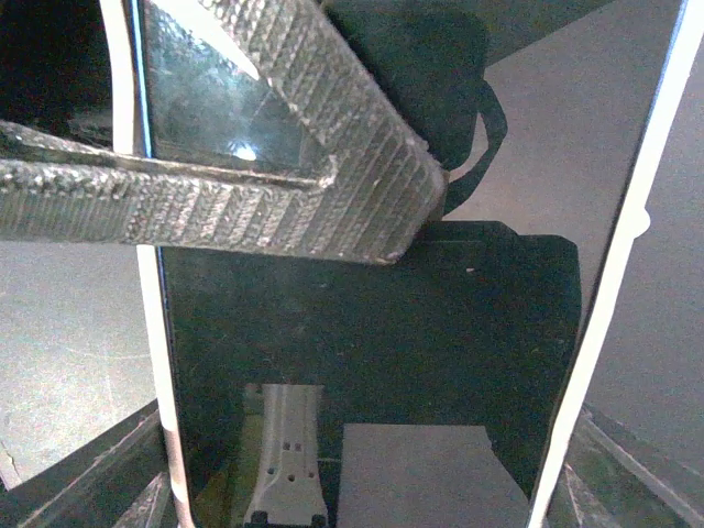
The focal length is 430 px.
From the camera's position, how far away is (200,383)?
0.08 m

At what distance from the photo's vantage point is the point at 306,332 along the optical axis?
73mm

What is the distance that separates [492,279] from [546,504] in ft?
0.11

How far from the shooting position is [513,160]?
61 millimetres

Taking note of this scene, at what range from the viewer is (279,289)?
6.8cm

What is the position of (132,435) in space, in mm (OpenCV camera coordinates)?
(-35, 28, 70)

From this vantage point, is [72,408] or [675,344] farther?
[675,344]

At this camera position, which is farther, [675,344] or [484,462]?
[675,344]

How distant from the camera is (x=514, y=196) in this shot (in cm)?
6.3

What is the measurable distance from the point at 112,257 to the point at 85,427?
0.12m

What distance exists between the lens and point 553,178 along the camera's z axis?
6.2 centimetres

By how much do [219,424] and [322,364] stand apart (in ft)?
0.08

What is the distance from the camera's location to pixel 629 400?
11.35 inches

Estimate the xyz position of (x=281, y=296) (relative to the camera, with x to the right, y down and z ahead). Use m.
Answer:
(-0.011, 0.005, 0.069)

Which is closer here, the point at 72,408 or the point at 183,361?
the point at 183,361

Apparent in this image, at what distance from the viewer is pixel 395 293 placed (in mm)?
70

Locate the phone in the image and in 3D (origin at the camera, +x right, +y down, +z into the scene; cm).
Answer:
[363,352], at (0.3, 1.5, 7.5)

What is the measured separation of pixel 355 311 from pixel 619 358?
30.2 cm
